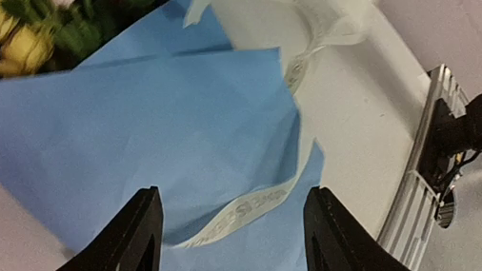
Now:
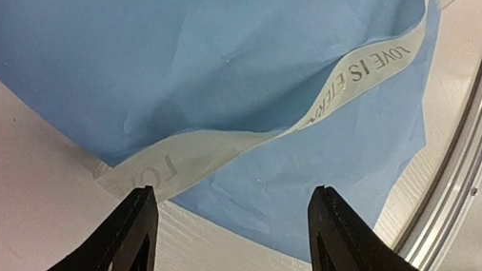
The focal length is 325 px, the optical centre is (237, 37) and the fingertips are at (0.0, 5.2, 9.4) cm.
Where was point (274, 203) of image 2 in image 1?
out of view
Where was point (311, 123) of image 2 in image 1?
[208, 242]
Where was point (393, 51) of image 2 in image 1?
[274, 194]
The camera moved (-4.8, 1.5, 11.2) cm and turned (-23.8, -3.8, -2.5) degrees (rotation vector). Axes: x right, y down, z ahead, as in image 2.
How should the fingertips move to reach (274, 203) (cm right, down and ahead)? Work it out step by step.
Match in image 1: out of view, so can't triangulate
Depth ≈ 15.1 cm
Right of the camera ≈ 1.9 cm
Down from the camera ≈ 8.5 cm
Offset = (right, down, depth) - fingertips = (1.9, 8.5, 15.1) - (0.0, 5.2, 9.4) = (1.9, 3.3, 5.7) cm
Is that point where the fingertips would close? no
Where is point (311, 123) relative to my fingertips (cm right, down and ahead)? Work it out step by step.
Match in image 1: (208, 242)
Lens distortion: too large to triangulate
Depth ≈ 15.6 cm
Right of the camera ≈ 3.7 cm
Down from the camera ≈ 4.3 cm
Offset = (right, down, depth) - fingertips = (3.7, 4.3, 15.6) - (0.0, 5.2, 9.4) = (3.7, -0.9, 6.2) cm
Is that point where the fingertips would close? no
